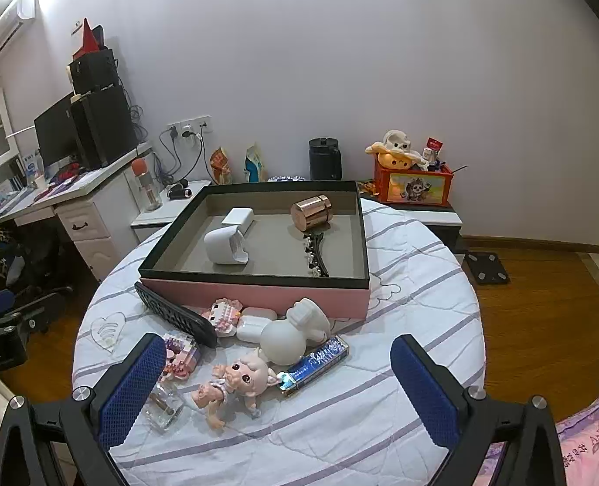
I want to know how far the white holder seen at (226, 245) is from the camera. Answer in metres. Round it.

0.35m.

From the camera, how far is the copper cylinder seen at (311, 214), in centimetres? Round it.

40cm.

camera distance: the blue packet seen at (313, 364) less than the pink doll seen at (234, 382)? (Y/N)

N.

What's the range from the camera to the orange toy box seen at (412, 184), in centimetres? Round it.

103cm.

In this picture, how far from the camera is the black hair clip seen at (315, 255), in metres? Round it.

0.36m.

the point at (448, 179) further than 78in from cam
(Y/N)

N.

